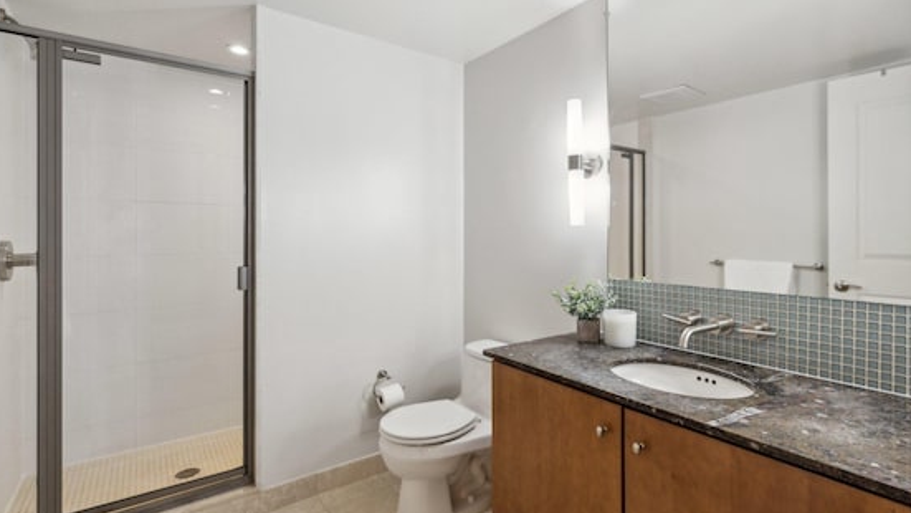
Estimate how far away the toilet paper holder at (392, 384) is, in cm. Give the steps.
Edge pixels: (371, 389), (404, 389)
Physical span ~ 17.5 cm
Apparent span = 404 - 371 = 33 px
Focal length ~ 460 px
Distance from the camera = focal length * physical span / apparent span = 460 * 17.5 / 33 = 243.9 cm
